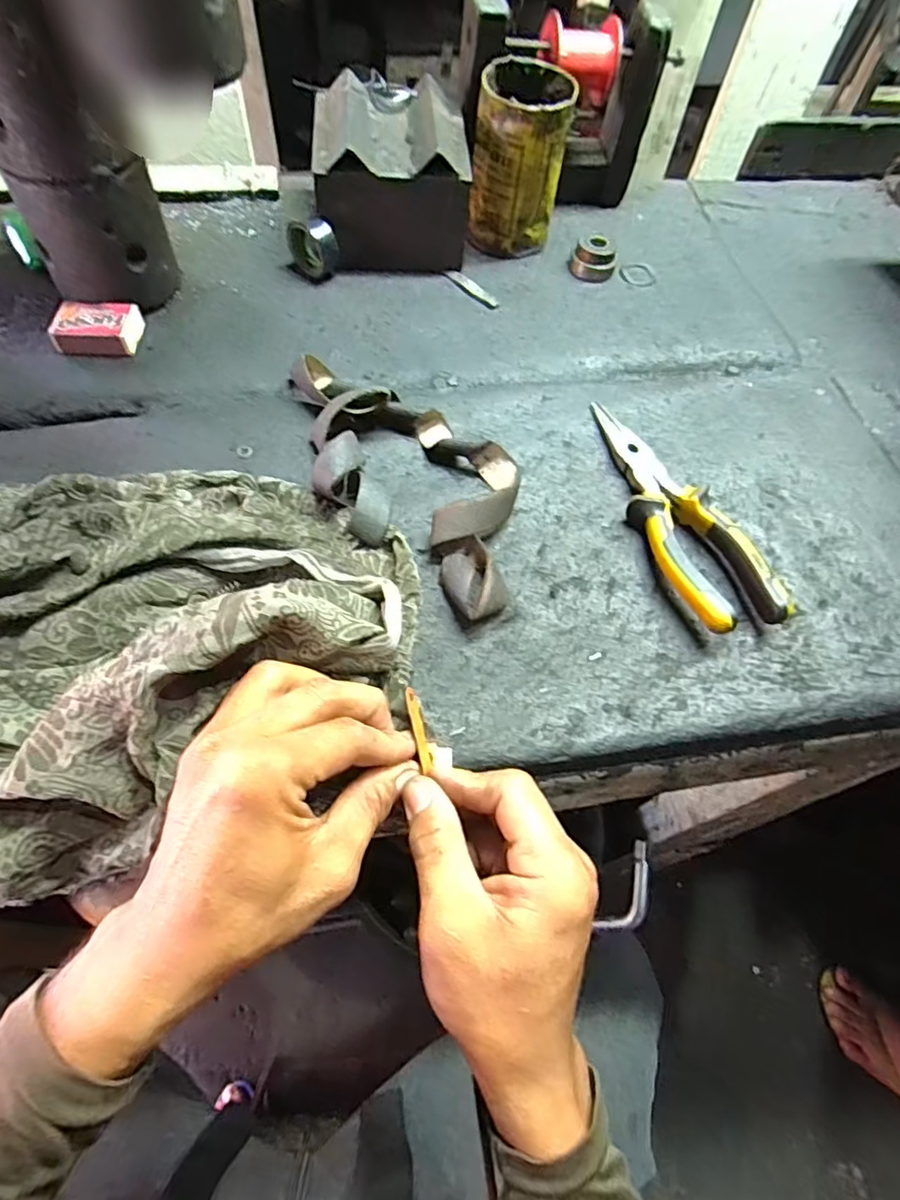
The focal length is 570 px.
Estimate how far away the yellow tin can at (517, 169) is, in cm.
47.9
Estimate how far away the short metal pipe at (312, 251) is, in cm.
47.2
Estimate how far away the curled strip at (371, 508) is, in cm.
37.1
